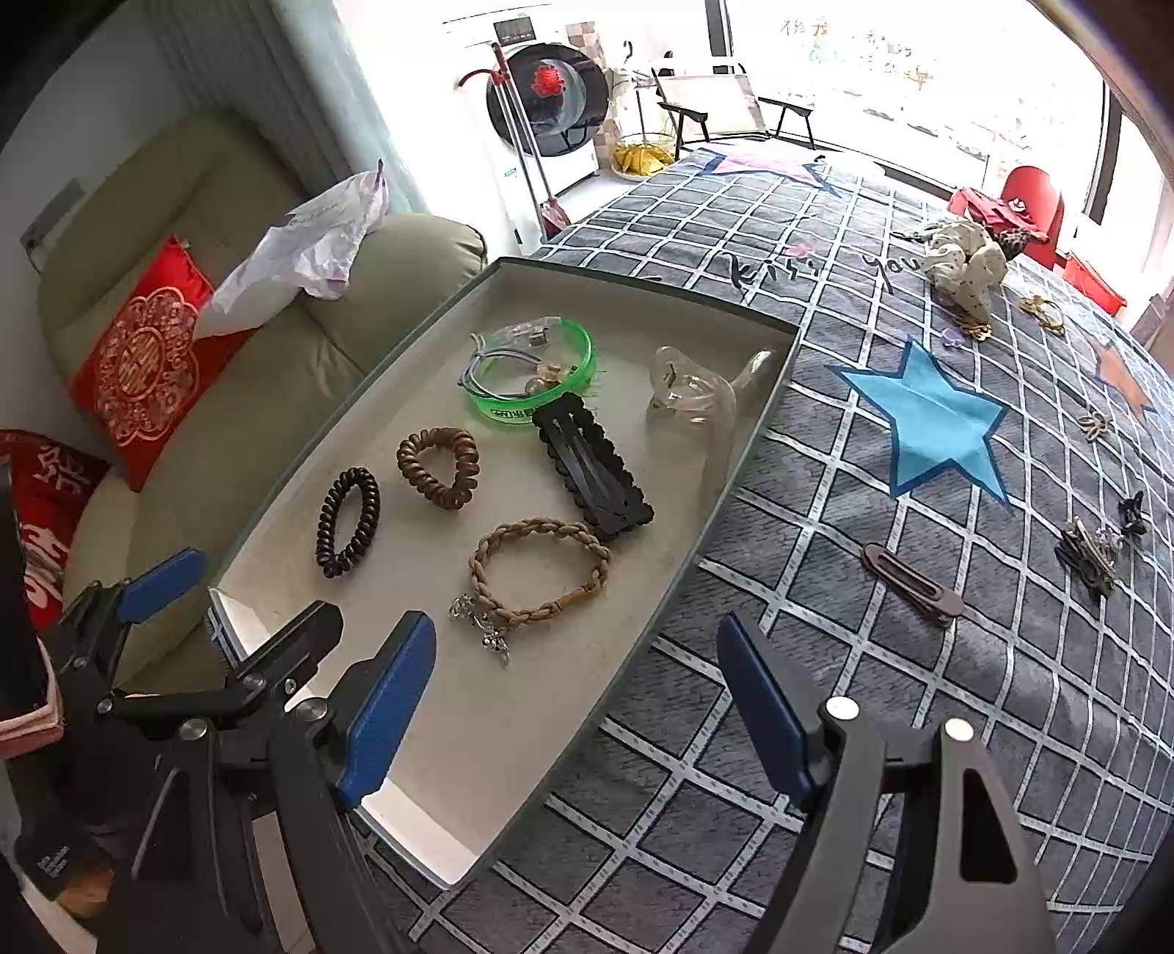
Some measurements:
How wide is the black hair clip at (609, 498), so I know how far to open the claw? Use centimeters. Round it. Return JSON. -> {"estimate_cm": 3}
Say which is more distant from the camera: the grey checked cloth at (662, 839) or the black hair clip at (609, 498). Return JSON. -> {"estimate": "black hair clip"}
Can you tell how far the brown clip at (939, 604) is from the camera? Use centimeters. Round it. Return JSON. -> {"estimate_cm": 14}
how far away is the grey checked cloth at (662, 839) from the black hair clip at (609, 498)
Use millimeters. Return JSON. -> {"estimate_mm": 146}
